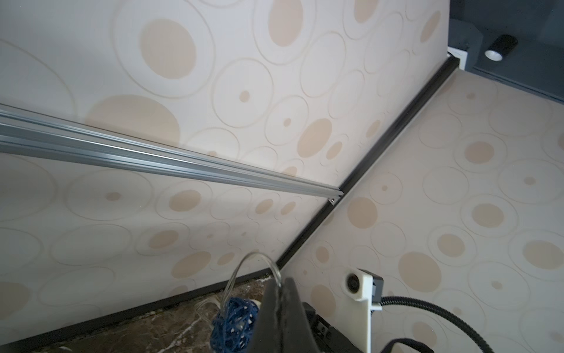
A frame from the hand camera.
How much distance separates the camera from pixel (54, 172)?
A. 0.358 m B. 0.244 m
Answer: B
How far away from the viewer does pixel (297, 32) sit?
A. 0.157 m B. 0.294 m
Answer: B
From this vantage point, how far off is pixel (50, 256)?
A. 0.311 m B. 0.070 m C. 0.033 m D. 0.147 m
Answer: A
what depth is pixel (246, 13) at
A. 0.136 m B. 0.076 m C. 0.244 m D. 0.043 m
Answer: C
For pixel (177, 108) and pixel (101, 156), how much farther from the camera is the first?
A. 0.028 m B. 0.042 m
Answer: B
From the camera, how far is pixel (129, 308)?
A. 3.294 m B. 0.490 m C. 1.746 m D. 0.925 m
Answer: B
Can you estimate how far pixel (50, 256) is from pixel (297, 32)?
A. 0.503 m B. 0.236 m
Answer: A
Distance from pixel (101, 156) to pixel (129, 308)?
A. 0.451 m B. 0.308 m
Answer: A
